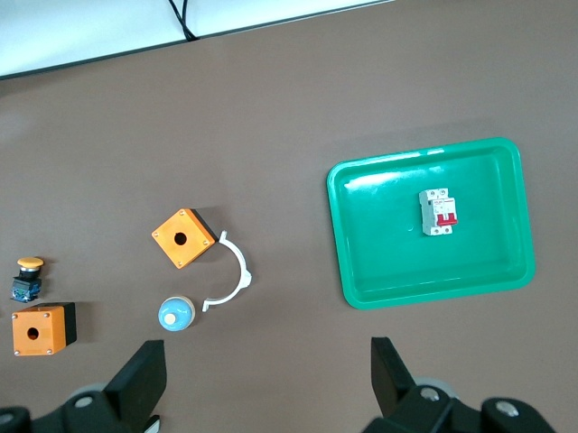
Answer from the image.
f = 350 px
<question>Give me the depth of the surface at (60, 42). Tell me briefly.</question>
<answer>It's about 0.657 m away.</answer>
<question>What is the distance between the camera and the surface at (192, 125)? Tell me briefly.</question>
<answer>It's roughly 0.651 m from the lens.</answer>
<question>How far does the surface at (271, 233) lie from the point of view of this shot? Tell me briefly.</question>
<answer>That's 0.648 m.</answer>
<question>What's the distance to the surface at (433, 413) from the camera position? Tell me briefly.</question>
<answer>Approximately 0.096 m.</answer>
<question>How far off is the surface at (51, 256) from whoever took this picture? Tell me briefly.</question>
<answer>Roughly 0.671 m from the viewpoint.</answer>
<question>Let me know whether the surface at (507, 360) is farther from the camera than 0.27 m.</question>
<answer>yes</answer>
<question>Estimate, in the real 3D scene, the distance from the surface at (507, 360) to the surface at (192, 125). Tell me briefly.</question>
<answer>I'd say 0.722 m.</answer>
